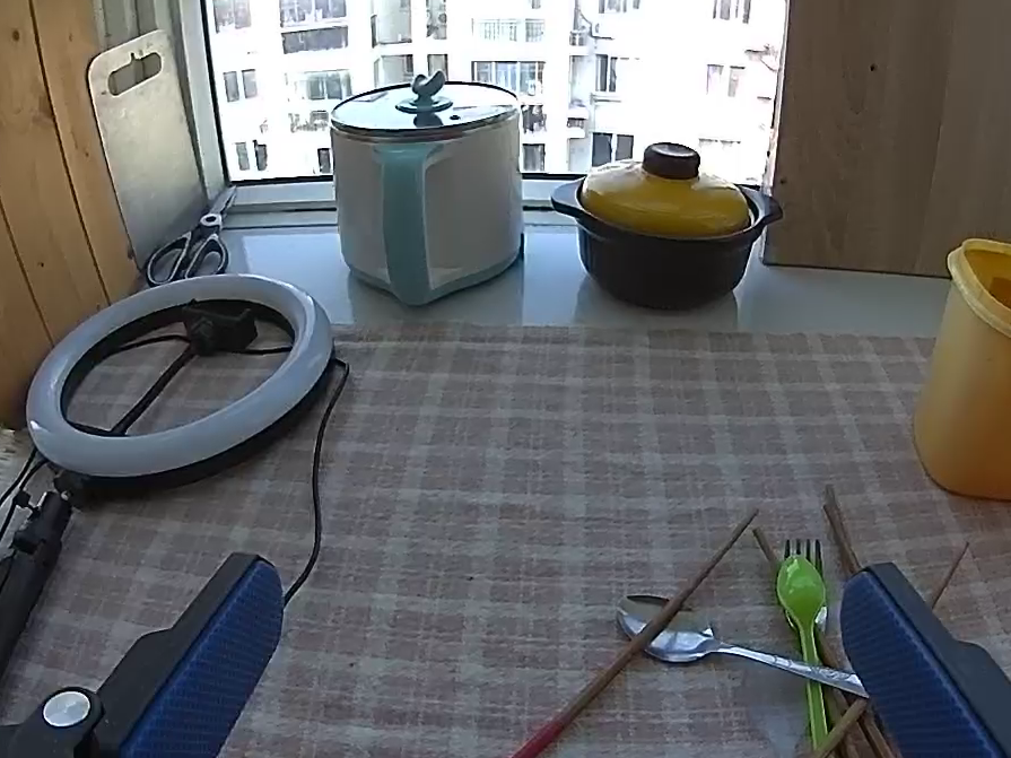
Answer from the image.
Operator: What's nearer the camera in this picture, the yellow lid located at (662, 193) or the green fork?
Robot: green fork
Operator: Longest side of the yellow lid located at (662, 193) — how long (millimetres)?
Robot: 139
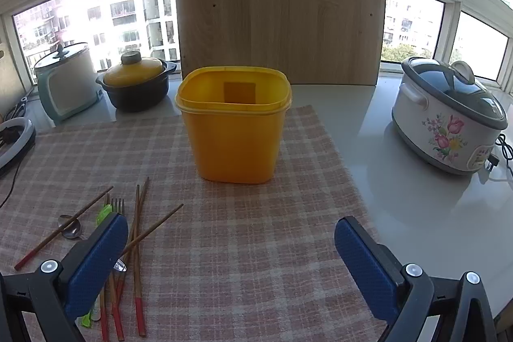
Operator: What's nearer the camera in this picture, the wooden board located at (296, 3) or the floral rice cooker?
Robot: floral rice cooker
Operator: Longest side of the yellow container — how long (millimetres)?
Robot: 172
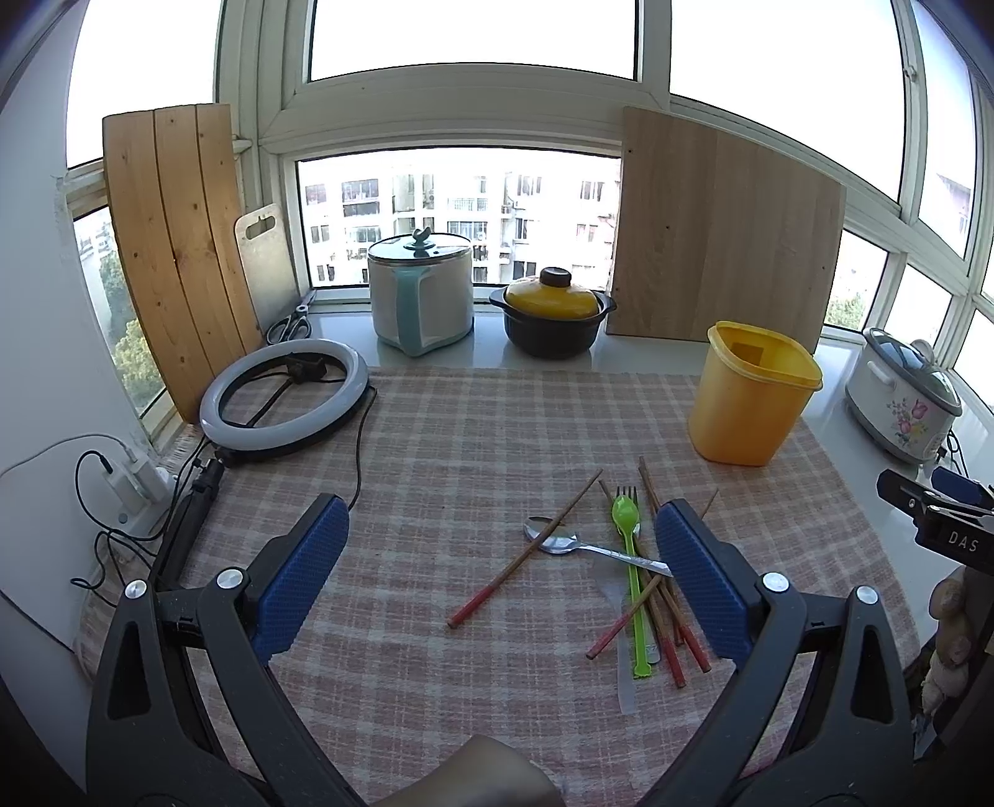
Operator: What's nearer the camera in this picture, the yellow container or the yellow lid located at (550, 295)?
Robot: yellow container
